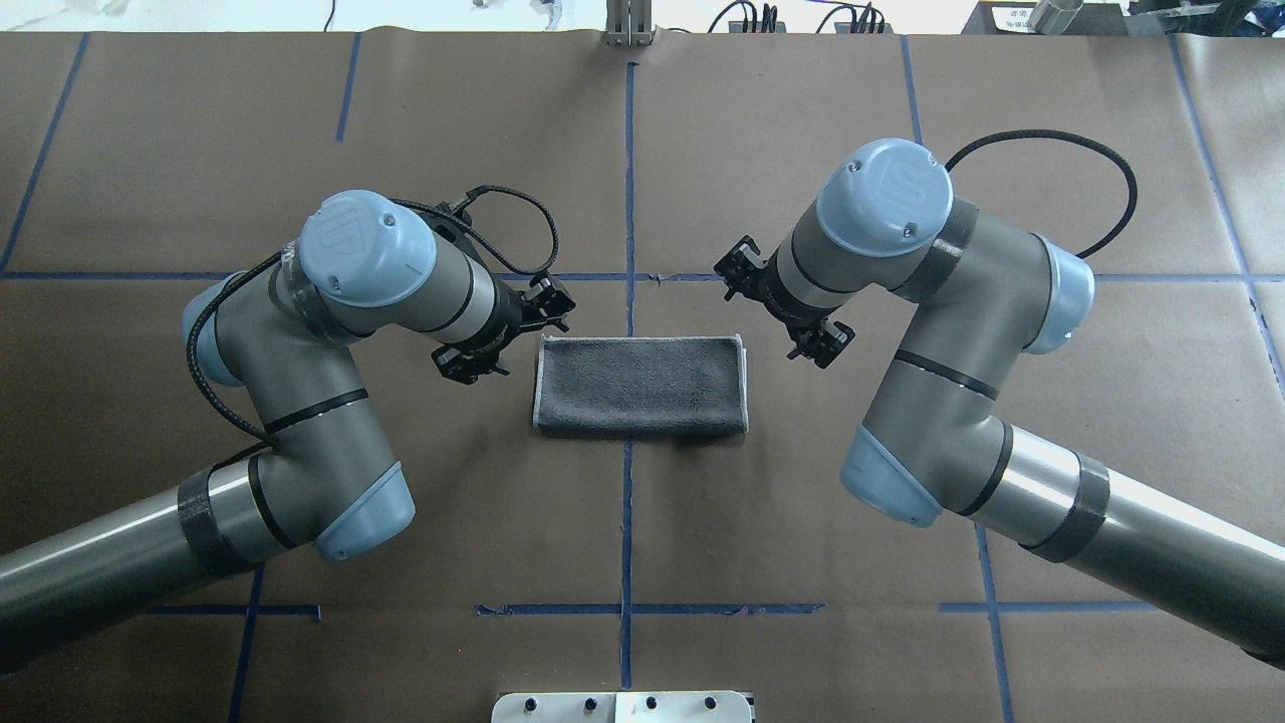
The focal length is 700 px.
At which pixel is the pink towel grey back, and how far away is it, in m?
(606, 386), 0.835 m
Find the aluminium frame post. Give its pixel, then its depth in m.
(628, 22), 0.992 m
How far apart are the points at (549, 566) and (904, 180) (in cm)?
53.9
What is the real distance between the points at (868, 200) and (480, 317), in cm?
31.7
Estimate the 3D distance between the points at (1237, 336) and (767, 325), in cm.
58.6
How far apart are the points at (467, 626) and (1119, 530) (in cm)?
60.5
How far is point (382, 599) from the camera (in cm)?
76.0
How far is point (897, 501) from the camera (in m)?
0.484
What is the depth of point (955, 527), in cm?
78.8
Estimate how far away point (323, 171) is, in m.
0.945
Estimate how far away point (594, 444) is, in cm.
82.1
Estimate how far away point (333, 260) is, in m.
0.456
